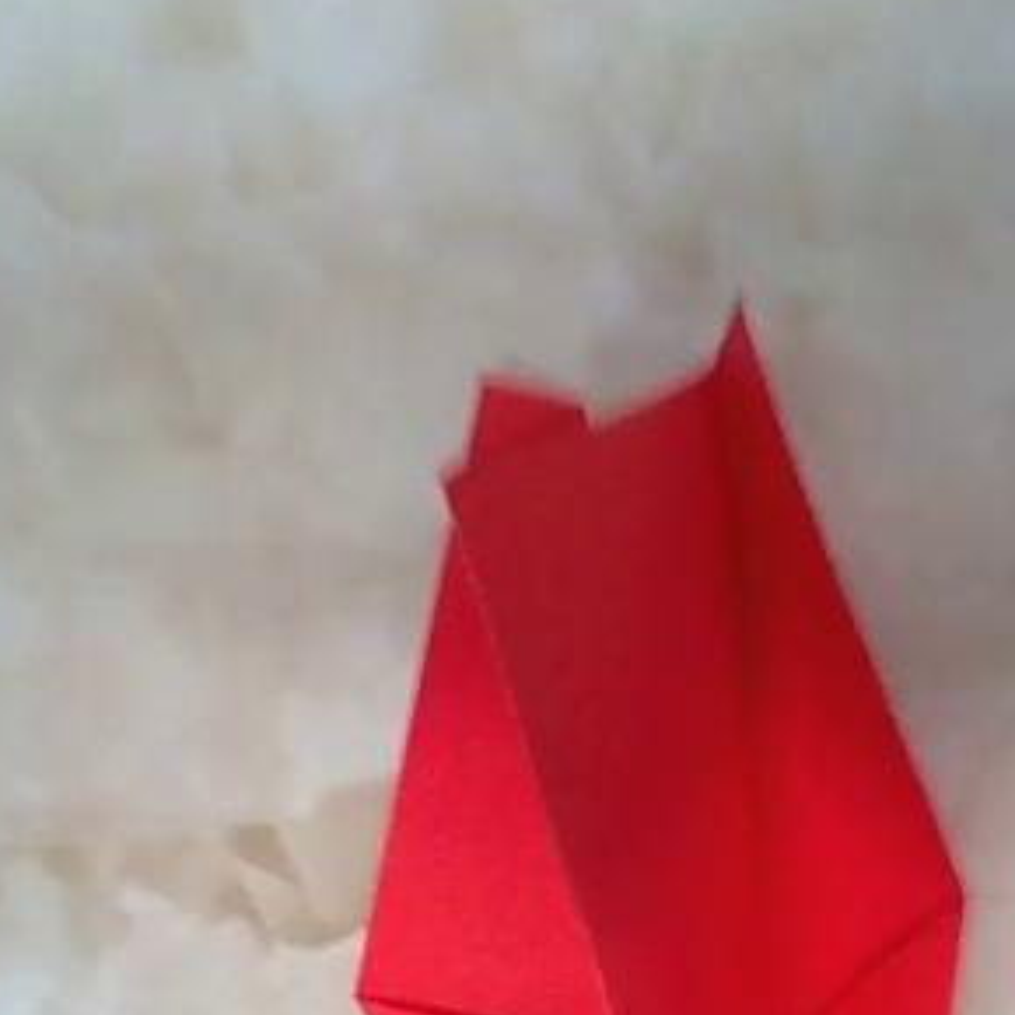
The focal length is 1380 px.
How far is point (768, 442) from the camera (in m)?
0.206
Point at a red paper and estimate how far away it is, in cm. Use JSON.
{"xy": [708, 778], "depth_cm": 19.0}
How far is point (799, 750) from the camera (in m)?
0.199
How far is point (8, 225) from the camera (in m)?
0.246
